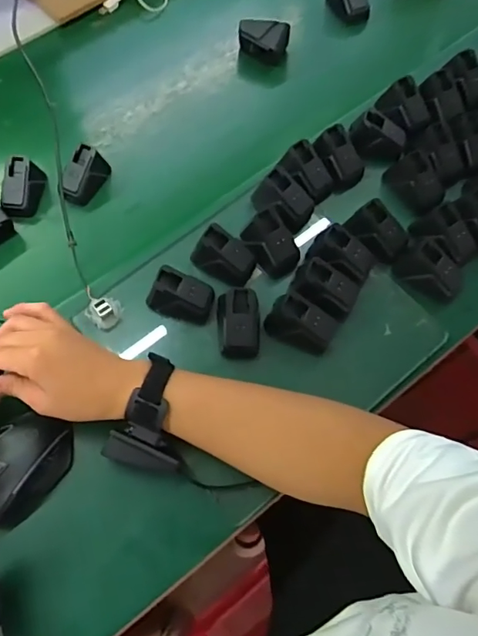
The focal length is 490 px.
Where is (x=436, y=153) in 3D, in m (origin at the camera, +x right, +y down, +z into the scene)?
(0.226, -0.190, 0.606)

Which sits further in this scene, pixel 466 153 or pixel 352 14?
pixel 352 14

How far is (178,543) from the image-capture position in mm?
451

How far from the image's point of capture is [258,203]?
56.9 cm

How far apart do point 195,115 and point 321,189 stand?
0.216m

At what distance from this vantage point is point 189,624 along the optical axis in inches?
35.66

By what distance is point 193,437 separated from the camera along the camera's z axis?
448 mm

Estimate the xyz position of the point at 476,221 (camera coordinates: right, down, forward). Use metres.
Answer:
(0.259, -0.106, 0.580)

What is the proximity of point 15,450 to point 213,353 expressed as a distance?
0.730 feet

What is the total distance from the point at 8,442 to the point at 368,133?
0.524 meters

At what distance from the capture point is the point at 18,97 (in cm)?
68.5

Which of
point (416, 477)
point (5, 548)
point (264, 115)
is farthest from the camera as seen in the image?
point (264, 115)

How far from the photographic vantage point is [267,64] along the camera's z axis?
70.9 cm

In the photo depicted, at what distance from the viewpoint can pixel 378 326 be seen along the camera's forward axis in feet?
1.793

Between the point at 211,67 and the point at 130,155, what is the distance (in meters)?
0.186

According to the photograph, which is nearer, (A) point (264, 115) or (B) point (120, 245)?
(B) point (120, 245)

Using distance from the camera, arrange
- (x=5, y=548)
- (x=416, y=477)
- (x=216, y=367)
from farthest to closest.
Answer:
(x=216, y=367) > (x=5, y=548) > (x=416, y=477)

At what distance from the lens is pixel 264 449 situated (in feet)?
1.490

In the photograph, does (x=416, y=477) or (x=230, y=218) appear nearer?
(x=416, y=477)

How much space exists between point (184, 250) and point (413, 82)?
1.141ft

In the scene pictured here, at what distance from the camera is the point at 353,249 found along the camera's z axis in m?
0.538

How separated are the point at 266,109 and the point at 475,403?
516mm

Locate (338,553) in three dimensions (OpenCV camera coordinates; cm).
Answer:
(11.6, 28.1, 59.6)
